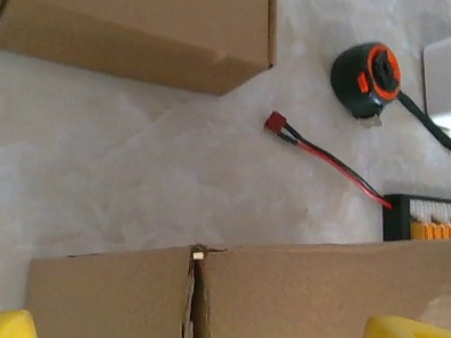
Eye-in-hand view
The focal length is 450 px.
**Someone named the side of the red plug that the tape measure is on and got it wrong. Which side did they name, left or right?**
left

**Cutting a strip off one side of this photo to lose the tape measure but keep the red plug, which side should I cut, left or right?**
right

